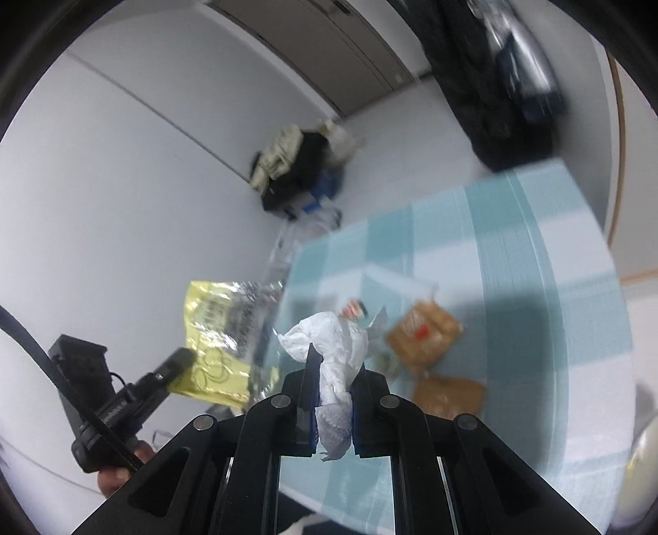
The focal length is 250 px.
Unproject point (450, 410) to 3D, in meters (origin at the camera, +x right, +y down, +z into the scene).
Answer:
(0.094, 0.101, 0.173)

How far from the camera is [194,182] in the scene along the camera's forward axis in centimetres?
103.6

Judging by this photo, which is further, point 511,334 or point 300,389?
point 511,334

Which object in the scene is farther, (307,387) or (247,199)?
(247,199)

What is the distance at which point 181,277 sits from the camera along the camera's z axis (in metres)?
0.954

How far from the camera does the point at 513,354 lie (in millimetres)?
162

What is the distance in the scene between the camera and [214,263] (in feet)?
3.552

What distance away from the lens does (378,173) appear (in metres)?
1.224

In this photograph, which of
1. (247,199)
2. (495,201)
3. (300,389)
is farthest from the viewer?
(247,199)

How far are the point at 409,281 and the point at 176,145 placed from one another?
4.327 ft

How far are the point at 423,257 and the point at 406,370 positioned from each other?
123mm

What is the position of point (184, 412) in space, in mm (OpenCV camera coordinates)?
(-643, 546, 846)

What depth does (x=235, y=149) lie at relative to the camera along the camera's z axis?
1.248 meters

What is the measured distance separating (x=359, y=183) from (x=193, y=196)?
0.861 meters

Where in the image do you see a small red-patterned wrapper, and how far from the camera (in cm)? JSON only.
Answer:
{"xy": [353, 307], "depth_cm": 28.9}

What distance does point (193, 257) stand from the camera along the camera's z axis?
3.302 feet

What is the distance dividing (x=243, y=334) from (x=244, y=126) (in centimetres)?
161.9

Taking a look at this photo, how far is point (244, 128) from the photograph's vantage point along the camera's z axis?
4.306 ft
